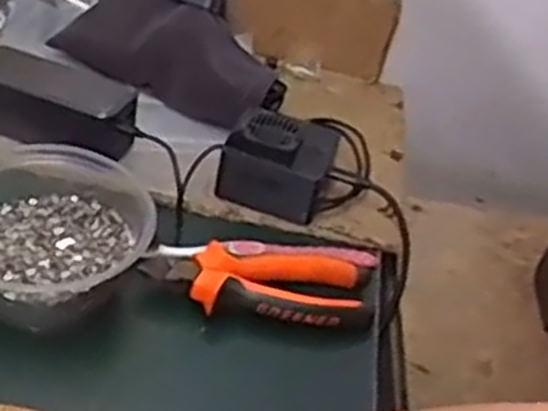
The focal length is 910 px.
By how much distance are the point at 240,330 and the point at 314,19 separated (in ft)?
1.049

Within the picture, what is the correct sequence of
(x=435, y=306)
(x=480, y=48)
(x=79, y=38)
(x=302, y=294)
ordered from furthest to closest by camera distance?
(x=480, y=48), (x=79, y=38), (x=435, y=306), (x=302, y=294)

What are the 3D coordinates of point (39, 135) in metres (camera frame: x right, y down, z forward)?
(-0.179, -0.054, 0.682)

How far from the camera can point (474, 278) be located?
0.689 metres

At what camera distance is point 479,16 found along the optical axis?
0.809 metres

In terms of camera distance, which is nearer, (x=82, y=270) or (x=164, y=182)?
(x=82, y=270)

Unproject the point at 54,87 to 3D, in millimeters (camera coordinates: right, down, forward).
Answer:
(-164, -88, 667)

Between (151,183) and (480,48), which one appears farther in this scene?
(480,48)

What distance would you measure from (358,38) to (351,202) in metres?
0.196

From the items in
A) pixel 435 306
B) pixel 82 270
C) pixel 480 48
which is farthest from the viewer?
pixel 480 48

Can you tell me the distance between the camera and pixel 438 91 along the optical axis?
0.862 meters

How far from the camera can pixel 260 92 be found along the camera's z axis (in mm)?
731

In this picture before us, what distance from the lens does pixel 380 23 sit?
0.798 metres

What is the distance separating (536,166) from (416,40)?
0.160m

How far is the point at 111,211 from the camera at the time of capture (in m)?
0.599

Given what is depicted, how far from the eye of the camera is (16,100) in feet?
2.180

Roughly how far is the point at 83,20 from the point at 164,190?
0.182 metres

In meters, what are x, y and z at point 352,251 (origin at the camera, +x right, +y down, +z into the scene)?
(0.055, 0.032, 0.647)

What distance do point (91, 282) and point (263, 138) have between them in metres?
0.181

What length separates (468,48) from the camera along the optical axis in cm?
82.9

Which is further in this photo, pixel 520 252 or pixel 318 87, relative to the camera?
pixel 318 87

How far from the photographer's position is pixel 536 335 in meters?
0.658

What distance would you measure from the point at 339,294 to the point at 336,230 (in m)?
0.080
